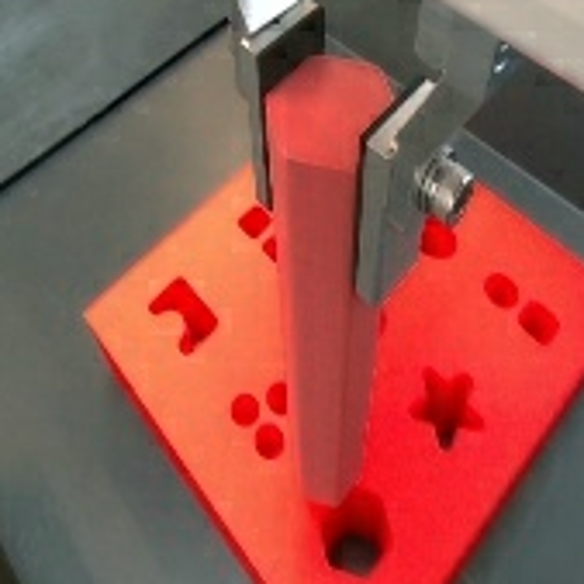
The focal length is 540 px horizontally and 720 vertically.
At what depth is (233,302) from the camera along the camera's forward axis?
1.064 ft

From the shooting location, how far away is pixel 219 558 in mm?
300

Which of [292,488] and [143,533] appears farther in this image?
[143,533]

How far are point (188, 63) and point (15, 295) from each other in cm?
23.4

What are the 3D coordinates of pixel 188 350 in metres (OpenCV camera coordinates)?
(-0.062, 0.027, 0.323)

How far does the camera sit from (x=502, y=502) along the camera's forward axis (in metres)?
0.273

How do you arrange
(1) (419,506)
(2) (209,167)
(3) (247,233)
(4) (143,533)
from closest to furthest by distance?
(1) (419,506) → (4) (143,533) → (3) (247,233) → (2) (209,167)

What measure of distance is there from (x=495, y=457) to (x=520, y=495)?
0.055 m

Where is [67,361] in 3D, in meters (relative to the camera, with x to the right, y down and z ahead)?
(-0.155, 0.036, 0.375)

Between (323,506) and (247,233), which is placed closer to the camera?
(323,506)

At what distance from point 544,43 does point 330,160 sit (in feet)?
0.178

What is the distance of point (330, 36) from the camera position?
0.536m

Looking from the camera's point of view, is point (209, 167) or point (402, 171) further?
point (209, 167)

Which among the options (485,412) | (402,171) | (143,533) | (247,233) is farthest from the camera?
(247,233)

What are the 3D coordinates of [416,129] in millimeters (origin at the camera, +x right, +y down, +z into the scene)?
(25, -25, 110)

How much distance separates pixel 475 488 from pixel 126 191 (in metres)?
0.328

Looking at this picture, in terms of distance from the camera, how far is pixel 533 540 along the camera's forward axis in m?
0.289

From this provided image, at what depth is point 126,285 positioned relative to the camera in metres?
0.339

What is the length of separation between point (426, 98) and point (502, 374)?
20.6 centimetres

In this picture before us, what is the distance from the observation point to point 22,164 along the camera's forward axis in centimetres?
47.1

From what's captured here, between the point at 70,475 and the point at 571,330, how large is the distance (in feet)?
0.998

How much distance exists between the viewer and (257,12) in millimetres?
126

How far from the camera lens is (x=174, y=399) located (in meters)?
0.296
